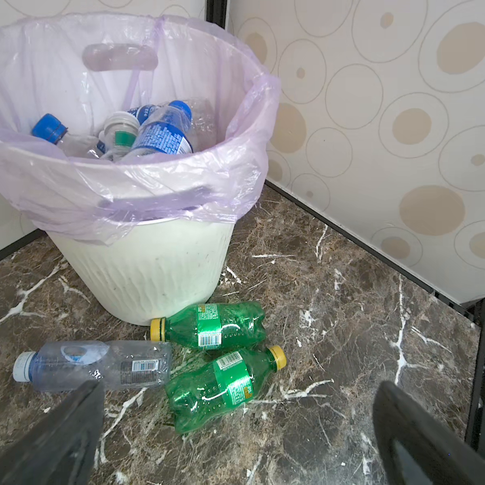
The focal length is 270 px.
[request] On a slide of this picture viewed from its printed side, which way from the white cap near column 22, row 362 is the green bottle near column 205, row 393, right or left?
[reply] right
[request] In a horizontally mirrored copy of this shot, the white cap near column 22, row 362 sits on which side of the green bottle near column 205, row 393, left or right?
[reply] right
